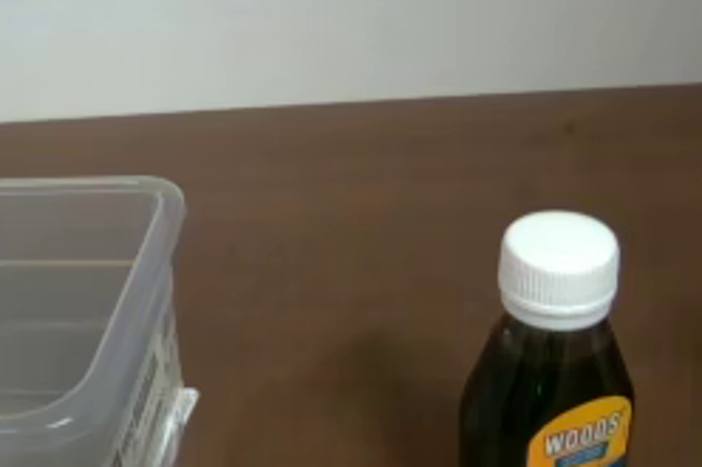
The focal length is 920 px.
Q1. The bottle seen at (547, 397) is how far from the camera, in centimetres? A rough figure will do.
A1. 25

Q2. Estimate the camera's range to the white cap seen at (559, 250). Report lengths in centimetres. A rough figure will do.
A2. 24

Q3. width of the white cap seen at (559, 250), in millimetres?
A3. 29

